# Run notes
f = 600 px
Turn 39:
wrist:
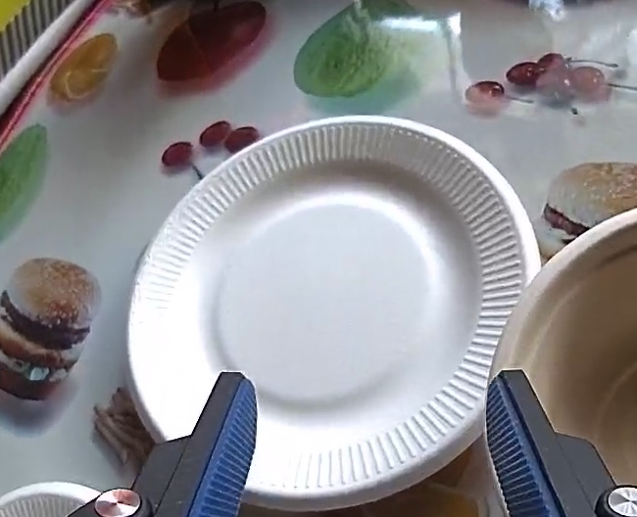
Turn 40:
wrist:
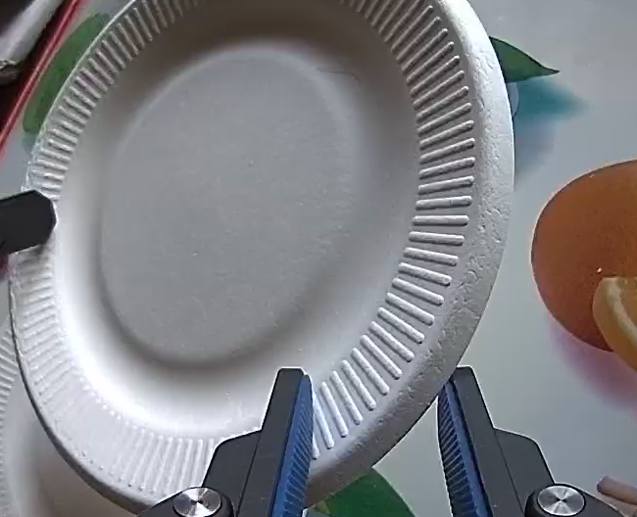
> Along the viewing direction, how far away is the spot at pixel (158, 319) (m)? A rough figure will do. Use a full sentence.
The spot at pixel (158, 319) has a depth from the camera of 0.17 m.
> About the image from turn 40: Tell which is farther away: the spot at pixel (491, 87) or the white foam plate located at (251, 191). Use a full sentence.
Of the spot at pixel (491, 87) and the white foam plate located at (251, 191), the camera is farther from the white foam plate located at (251, 191).
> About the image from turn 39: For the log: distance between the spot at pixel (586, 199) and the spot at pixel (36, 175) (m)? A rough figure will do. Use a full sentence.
A string stretched from the spot at pixel (586, 199) to the spot at pixel (36, 175) would measure 0.35 m.
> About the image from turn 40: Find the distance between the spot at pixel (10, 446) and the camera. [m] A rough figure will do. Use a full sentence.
The distance from the camera to the spot at pixel (10, 446) is 0.23 m.
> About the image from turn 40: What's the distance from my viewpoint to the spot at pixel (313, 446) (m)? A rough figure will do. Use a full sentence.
The camera is separated from the spot at pixel (313, 446) by 0.12 m.
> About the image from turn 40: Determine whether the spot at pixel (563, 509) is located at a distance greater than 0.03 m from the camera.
Yep
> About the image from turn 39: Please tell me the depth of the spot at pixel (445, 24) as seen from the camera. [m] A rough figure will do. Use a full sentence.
The camera is separated from the spot at pixel (445, 24) by 0.32 m.
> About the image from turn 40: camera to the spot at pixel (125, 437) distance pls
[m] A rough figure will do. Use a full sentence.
The scene depth at the spot at pixel (125, 437) is 0.15 m.
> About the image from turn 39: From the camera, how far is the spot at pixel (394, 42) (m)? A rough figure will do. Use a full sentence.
The camera sees the spot at pixel (394, 42) at a depth of 0.33 m.
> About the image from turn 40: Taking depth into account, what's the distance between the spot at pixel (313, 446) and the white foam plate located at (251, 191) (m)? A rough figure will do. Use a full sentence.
In the real scene, the spot at pixel (313, 446) and the white foam plate located at (251, 191) are separated by 0.07 m, point to point.
